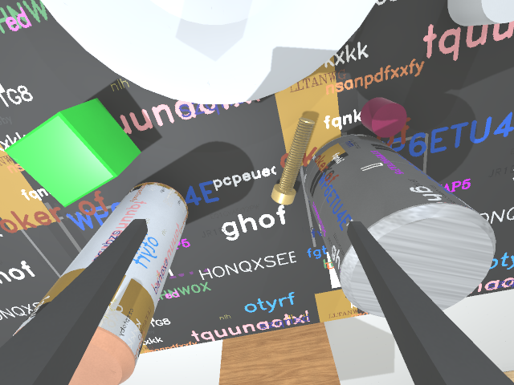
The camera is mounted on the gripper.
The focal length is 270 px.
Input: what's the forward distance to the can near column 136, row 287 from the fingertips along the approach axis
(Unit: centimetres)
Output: roughly 0.8 cm
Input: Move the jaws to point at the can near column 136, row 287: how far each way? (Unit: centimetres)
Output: left: 5.8 cm, down: 4.4 cm
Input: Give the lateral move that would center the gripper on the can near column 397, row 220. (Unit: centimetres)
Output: right: 6.4 cm
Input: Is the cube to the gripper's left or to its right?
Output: left
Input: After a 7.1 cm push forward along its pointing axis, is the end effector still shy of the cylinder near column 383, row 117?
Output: yes
